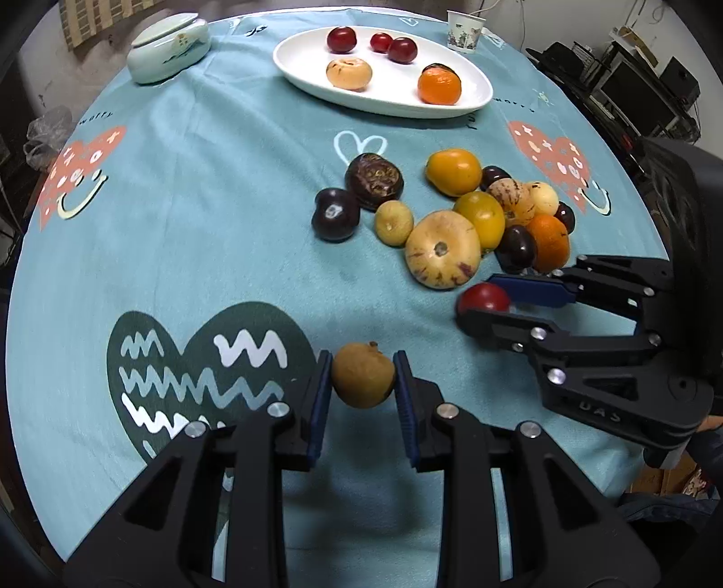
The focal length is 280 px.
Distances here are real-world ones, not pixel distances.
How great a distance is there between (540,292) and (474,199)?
7.3cm

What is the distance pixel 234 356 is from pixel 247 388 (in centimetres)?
1.9

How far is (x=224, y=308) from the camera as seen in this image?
0.15m

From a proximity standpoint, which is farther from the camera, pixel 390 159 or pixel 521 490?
pixel 390 159

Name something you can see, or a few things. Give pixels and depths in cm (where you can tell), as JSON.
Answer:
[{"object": "orange", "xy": [439, 86], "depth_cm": 21.1}, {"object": "paper cup", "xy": [465, 32]}, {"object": "teal cloth", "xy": [203, 203], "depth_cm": 16.9}, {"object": "white oval plate", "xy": [475, 97]}, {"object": "small brown fruit", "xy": [362, 375], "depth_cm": 10.3}, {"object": "lidded pale ceramic jar", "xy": [169, 47]}]

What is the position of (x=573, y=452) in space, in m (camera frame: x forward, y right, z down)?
(0.136, 0.161, 0.126)

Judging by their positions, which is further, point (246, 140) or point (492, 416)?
point (246, 140)

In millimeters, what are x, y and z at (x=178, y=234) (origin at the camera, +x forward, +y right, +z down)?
(158, -125, -36)

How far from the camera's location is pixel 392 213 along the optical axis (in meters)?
0.16

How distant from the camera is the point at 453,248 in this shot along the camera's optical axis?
14.7cm

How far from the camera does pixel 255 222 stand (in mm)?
169

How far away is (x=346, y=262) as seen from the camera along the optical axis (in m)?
0.17

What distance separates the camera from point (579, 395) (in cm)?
7.3

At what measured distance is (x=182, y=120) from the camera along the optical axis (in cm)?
19.6

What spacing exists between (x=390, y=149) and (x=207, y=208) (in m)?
0.15

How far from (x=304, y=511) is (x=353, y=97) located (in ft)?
0.94

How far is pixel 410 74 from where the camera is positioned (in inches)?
10.44

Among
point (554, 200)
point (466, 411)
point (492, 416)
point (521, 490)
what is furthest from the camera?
point (554, 200)
